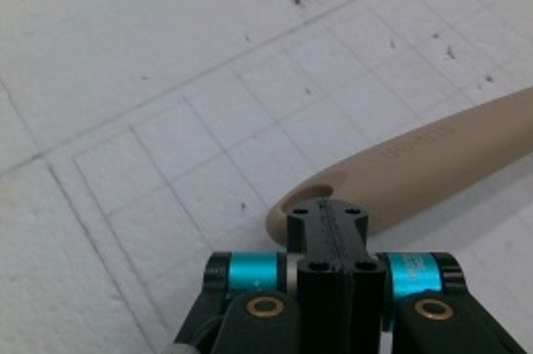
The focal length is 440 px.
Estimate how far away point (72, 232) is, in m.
0.125
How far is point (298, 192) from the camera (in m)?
0.107
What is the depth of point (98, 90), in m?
0.147
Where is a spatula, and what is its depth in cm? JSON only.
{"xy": [479, 145], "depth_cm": 11.3}
